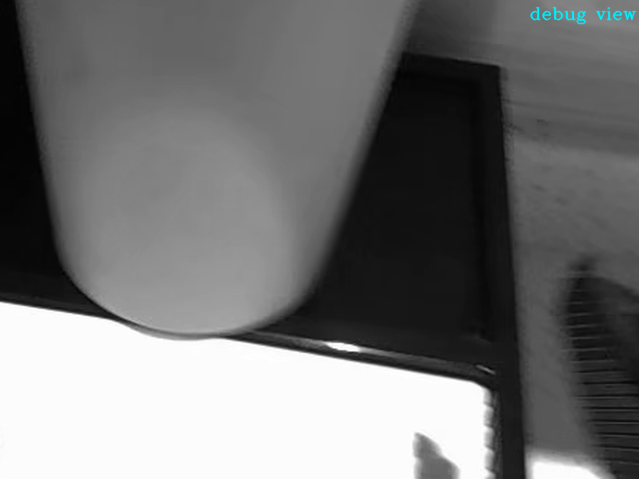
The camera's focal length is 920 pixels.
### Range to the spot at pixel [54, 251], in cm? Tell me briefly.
19.9 cm from the camera.

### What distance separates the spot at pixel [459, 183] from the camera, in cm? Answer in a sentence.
It's roughly 23.5 cm from the lens.

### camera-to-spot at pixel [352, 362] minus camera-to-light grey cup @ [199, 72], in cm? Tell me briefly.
Approximately 4.5 cm.

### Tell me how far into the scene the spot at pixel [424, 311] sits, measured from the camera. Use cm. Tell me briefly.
Maybe 20.4 cm.

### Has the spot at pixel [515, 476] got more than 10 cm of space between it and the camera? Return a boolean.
true

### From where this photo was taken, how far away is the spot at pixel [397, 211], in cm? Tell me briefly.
22.5 cm or so.

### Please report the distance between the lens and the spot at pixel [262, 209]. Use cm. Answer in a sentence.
That's 16.8 cm.

